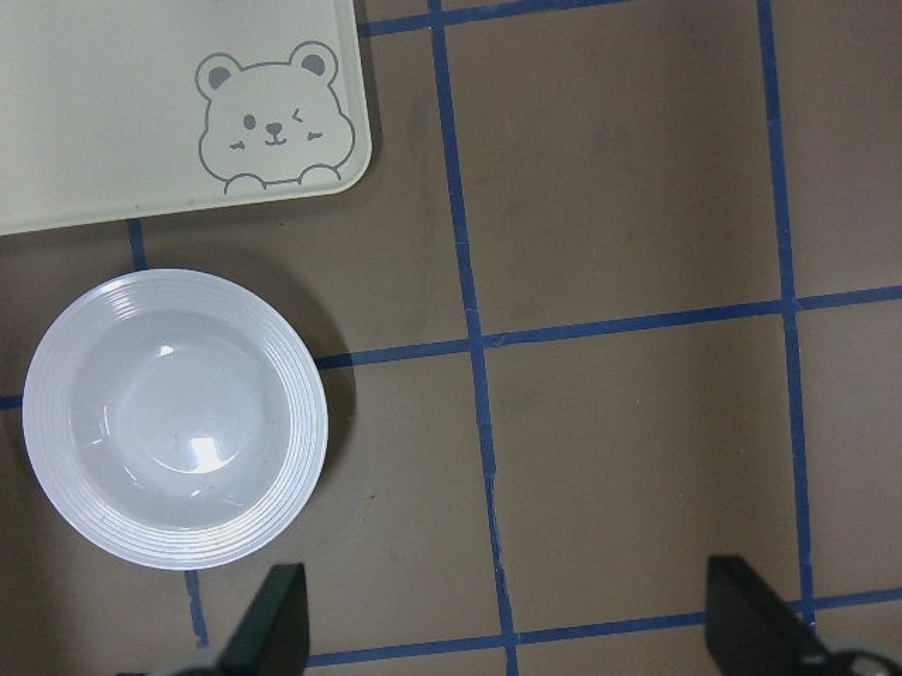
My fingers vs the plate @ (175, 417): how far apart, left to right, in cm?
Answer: Estimate: 22 cm to the left.
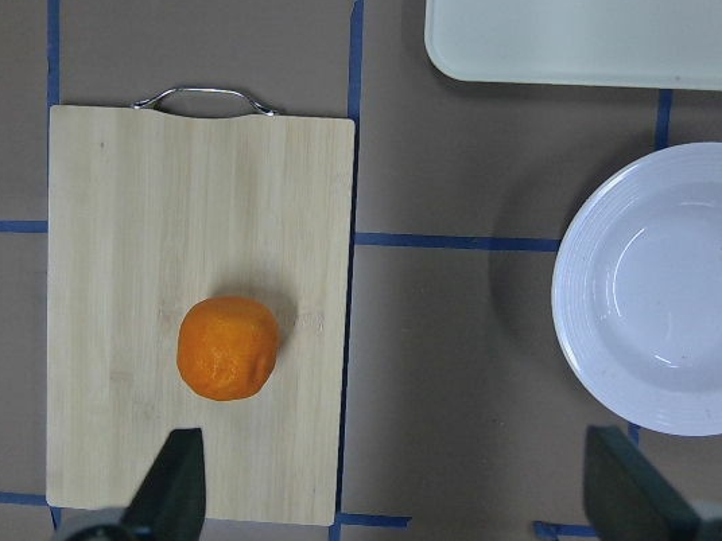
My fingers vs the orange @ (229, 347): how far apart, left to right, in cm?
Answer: Estimate: 9 cm to the left.
